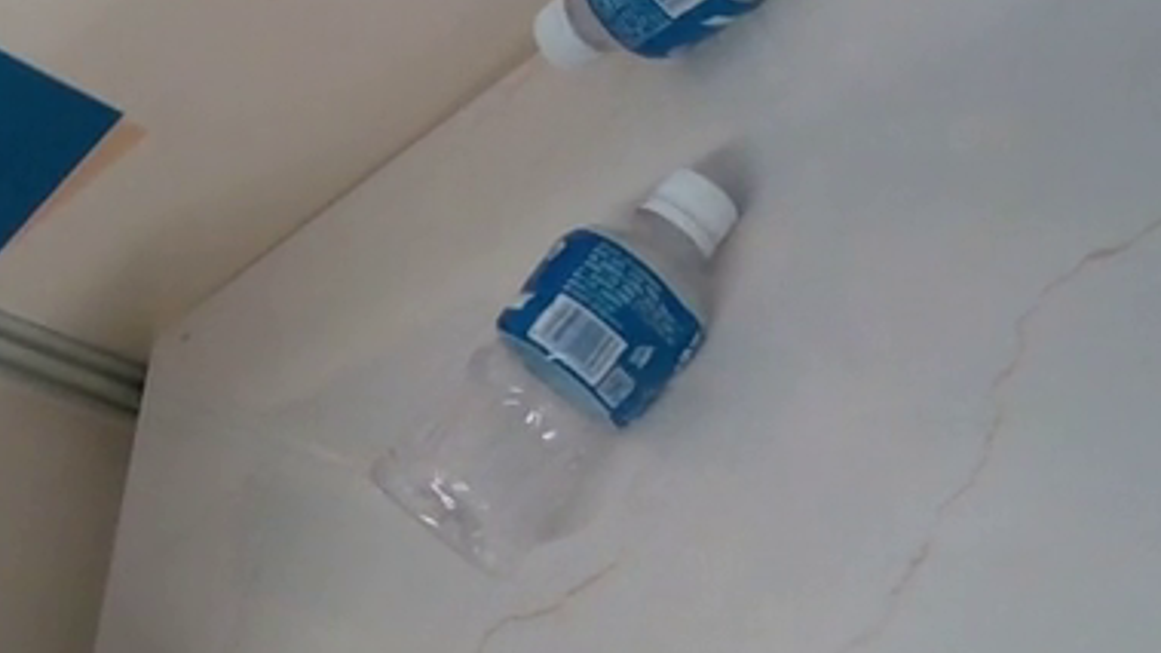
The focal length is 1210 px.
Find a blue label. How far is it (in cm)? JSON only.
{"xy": [598, 317], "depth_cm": 40.6}
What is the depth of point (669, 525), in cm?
42.3
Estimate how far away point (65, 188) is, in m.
0.714
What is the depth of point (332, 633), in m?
0.572
